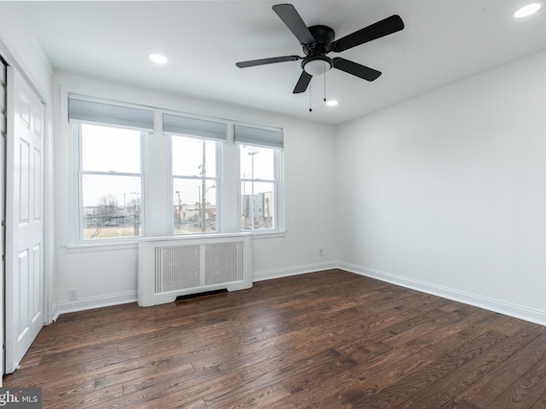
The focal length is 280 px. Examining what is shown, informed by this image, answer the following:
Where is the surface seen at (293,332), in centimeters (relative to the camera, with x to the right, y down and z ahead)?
(20, 122, 263)

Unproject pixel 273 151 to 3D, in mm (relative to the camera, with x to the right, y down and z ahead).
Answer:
(14, -930, 4803)

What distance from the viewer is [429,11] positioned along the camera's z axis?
217 centimetres

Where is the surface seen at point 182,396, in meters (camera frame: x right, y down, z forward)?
(-0.58, 1.22, 1.79)

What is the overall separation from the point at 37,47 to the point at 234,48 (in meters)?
1.79

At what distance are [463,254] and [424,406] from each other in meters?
2.34

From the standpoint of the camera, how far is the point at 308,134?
4972mm

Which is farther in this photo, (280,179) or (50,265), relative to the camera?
(280,179)

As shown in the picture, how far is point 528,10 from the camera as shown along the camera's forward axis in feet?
6.95

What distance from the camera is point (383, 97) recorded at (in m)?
3.91

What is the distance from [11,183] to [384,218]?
14.4 ft

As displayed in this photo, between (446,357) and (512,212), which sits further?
(512,212)

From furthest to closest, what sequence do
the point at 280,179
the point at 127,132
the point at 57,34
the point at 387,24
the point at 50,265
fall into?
the point at 280,179 → the point at 127,132 → the point at 50,265 → the point at 57,34 → the point at 387,24

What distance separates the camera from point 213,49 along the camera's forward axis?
275 centimetres

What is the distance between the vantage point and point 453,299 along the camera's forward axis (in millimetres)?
3422

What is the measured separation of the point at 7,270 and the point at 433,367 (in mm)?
3191

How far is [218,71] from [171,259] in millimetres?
2359

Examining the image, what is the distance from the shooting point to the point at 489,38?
2506mm

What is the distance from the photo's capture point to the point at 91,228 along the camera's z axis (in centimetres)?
347

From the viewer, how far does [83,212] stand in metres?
3.42

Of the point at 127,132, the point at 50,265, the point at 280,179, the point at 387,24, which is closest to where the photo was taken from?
the point at 387,24

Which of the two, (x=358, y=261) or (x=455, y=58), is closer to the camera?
(x=455, y=58)

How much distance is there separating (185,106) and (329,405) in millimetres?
3776
